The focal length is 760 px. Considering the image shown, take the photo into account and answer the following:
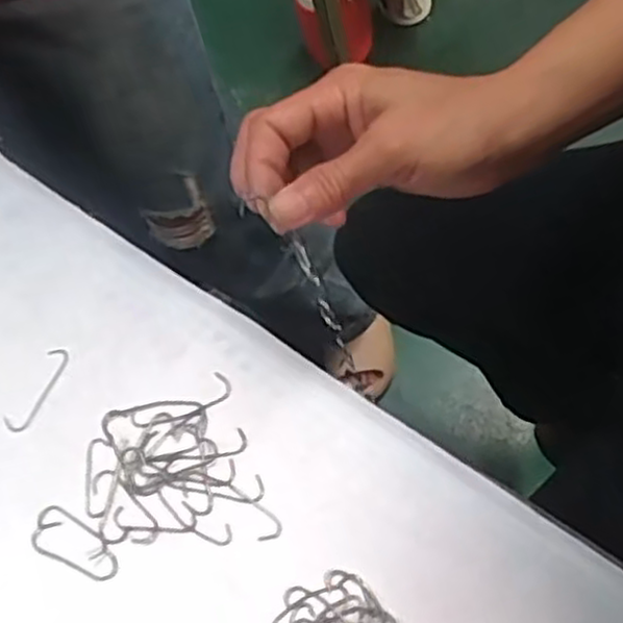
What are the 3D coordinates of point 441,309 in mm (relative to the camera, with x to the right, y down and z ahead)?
(123, -2, 689)

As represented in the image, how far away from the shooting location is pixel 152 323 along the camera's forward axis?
0.41m

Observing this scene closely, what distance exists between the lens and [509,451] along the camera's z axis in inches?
43.27

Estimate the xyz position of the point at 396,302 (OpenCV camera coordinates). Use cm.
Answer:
(8.4, -0.9, 71.1)

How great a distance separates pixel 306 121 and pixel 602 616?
247 millimetres

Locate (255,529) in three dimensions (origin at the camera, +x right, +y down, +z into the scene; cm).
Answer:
(-2.3, 10.2, 36.3)

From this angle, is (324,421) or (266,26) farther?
(266,26)

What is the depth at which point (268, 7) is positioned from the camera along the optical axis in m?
1.49

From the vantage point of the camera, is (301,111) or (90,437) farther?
(90,437)

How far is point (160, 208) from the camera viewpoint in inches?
29.74

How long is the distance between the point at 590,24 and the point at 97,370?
290 millimetres

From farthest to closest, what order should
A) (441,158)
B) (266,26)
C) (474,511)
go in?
(266,26), (474,511), (441,158)

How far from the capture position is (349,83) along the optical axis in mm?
309

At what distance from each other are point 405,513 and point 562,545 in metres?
0.07

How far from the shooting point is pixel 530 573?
0.33 metres

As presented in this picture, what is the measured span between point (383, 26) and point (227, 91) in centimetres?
36.3

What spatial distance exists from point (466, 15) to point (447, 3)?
0.140 ft

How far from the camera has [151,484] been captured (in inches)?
14.90

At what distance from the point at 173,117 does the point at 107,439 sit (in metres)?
0.39

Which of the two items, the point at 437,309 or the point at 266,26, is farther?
the point at 266,26

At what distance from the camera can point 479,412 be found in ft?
3.75

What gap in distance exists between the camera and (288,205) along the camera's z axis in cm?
30.1

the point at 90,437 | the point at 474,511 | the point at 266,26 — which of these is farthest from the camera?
the point at 266,26
